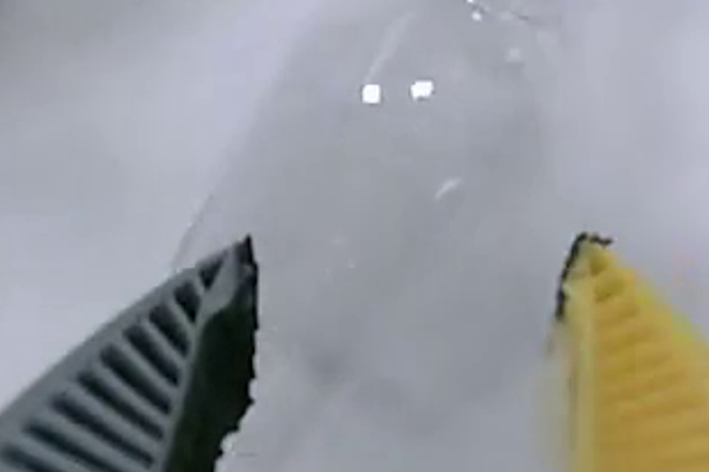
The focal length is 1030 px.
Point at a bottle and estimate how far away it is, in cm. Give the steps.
Position in the image: (391, 189)
Edge pixels: (220, 183), (551, 180)
Size in pixels = √((551 − 220)² + (183 − 180)²) = 331 px
Physical size ≈ 6.6 cm
Depth = focal length × physical size / size in pixels = 1030 × 6.6 / 331 = 20.5 cm
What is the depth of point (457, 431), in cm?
22.5
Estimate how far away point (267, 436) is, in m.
0.244
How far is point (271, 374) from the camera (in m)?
0.233
